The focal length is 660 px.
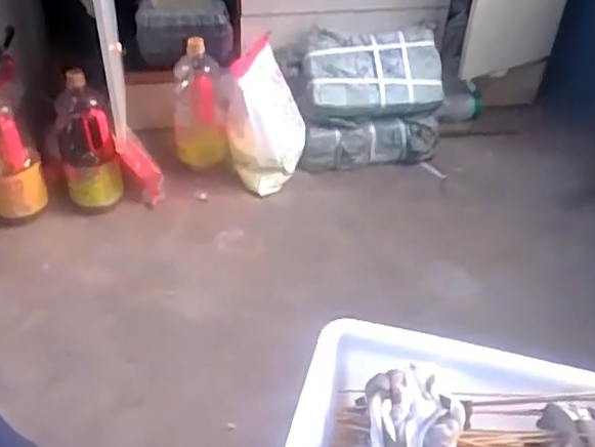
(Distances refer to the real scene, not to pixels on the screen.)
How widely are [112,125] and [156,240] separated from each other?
0.224 metres

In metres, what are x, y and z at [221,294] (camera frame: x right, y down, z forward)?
(-0.123, 0.116, 1.076)

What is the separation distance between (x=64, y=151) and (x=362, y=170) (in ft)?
1.950

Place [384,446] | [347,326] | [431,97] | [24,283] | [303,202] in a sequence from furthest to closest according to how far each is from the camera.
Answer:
1. [431,97]
2. [303,202]
3. [24,283]
4. [347,326]
5. [384,446]

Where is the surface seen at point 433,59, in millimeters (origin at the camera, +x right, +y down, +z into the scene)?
(268, -321, 1313)

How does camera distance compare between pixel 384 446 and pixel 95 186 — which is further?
pixel 95 186

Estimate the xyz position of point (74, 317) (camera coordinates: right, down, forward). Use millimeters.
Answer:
(-378, 159, 1114)

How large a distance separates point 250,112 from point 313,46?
20.1cm

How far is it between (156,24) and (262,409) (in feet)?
2.621

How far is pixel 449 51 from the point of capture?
1636mm

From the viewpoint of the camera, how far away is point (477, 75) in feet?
5.000

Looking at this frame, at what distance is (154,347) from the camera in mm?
1072

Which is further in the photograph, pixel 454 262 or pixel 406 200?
pixel 406 200

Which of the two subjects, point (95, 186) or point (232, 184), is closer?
point (95, 186)

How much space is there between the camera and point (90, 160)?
1170 mm

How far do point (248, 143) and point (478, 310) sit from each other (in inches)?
20.63

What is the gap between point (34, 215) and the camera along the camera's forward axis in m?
1.185

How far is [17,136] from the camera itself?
1.127m

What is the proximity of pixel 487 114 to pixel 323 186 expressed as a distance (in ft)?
1.666

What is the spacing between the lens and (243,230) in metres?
1.225

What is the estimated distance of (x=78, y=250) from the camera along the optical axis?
1.136 metres

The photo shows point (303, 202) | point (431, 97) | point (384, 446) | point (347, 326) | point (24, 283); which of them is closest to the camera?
point (384, 446)

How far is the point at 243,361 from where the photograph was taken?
102.5 cm
